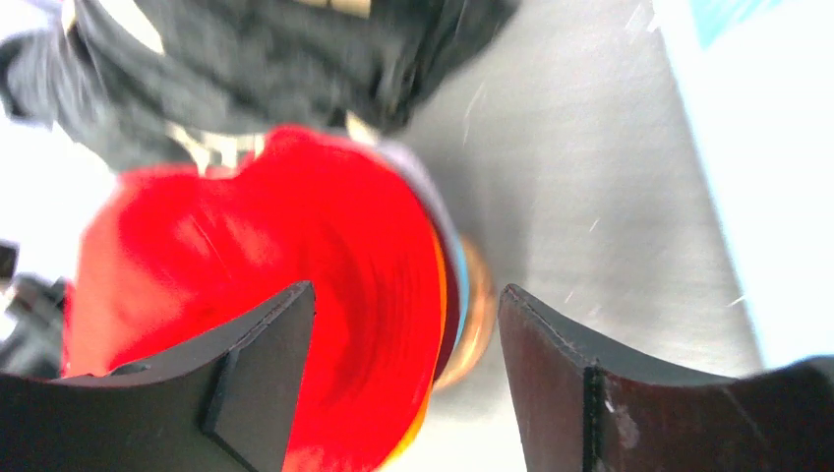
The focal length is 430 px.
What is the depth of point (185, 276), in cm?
19.4
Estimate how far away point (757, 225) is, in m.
0.255
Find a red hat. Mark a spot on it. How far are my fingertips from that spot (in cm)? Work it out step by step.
Where the fingertips would meet: at (403, 292), depth ≈ 14.9 cm
Red hat: at (198, 243), depth ≈ 19.9 cm
Ahead = object depth - fingertip depth = 19.9 - 14.9 = 5.0 cm
Right of the fingertips ≈ -9.7 cm
Down from the fingertips ≈ -1.7 cm
Total distance = √(ahead² + right² + down²) = √(5.0² + (-9.7)² + (-1.7)²) = 11.0 cm
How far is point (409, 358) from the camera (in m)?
0.249
